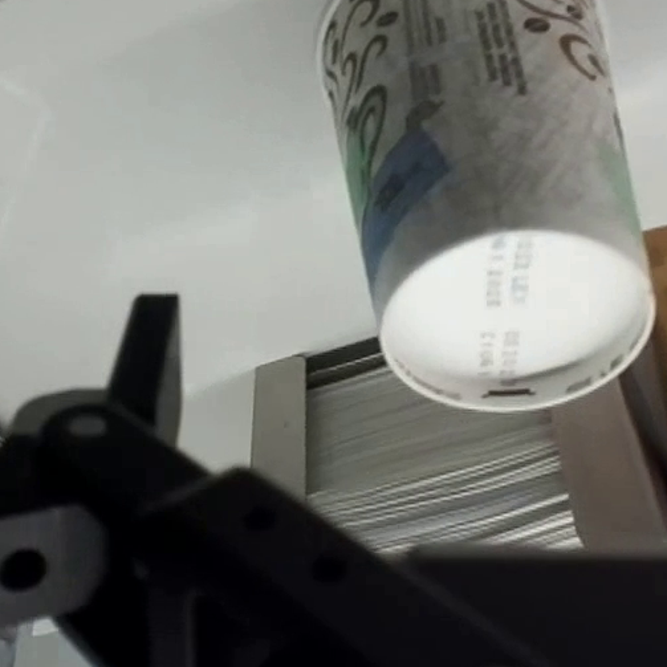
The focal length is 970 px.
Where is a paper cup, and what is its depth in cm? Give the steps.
Location: (464, 36)
Endpoints: (349, 193), (621, 138)
Apparent size = sqrt((621 - 349)^2 + (193 - 138)^2) = 278 px
Actual size ≈ 6.5 cm
Distance = focal length * actual size / apparent size = 970 * 6.5 / 278 = 22.7 cm
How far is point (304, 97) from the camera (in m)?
0.315
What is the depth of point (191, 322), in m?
0.389
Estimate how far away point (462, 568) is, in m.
0.093
